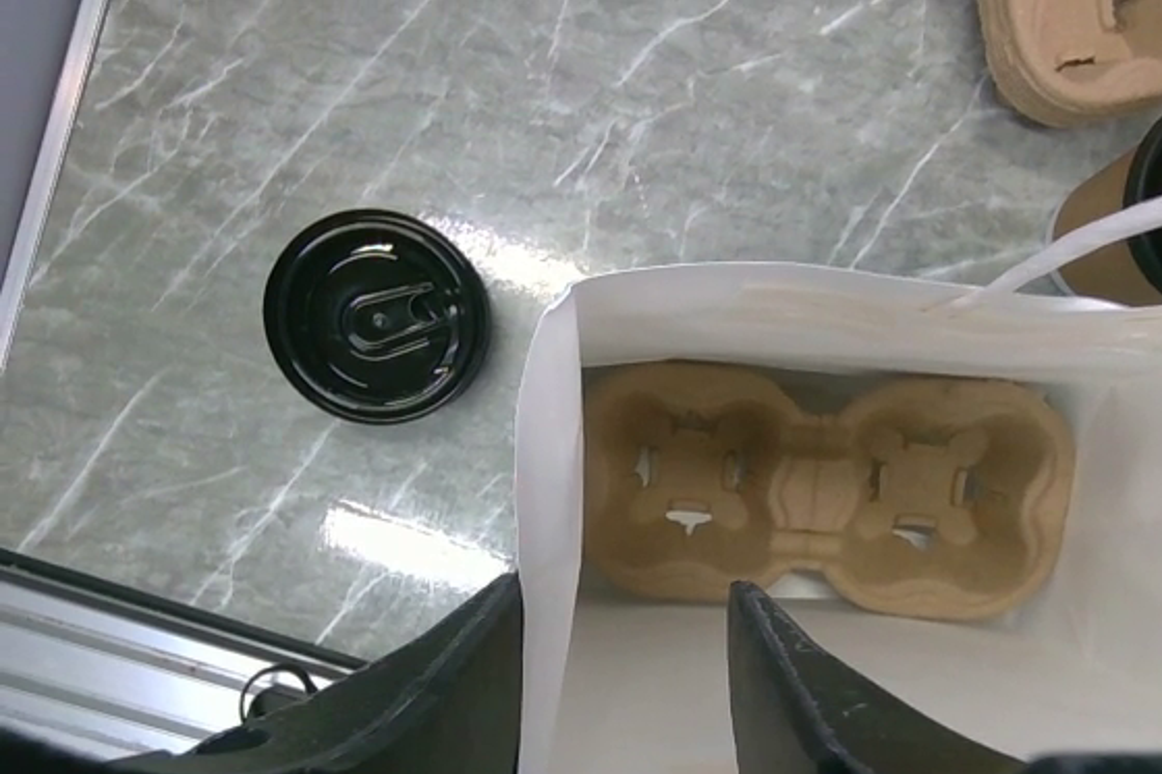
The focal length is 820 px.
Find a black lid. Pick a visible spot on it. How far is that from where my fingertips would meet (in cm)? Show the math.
Where the fingertips would meet: pixel (628, 595), depth ≈ 14.9 cm
Black lid: pixel (376, 308), depth ≈ 35.2 cm
Forward = object depth - fingertip depth = 35.2 - 14.9 = 20.3 cm
Right of the fingertips ≈ -11.8 cm
Down from the fingertips ≈ -10.1 cm
Straight-line distance = √(forward² + right² + down²) = √(20.3² + (-11.8)² + (-10.1)²) = 25.6 cm
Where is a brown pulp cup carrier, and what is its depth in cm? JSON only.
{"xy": [1109, 69], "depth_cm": 35.0}
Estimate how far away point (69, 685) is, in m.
0.390
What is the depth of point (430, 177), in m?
0.383
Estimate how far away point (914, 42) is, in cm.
39.7
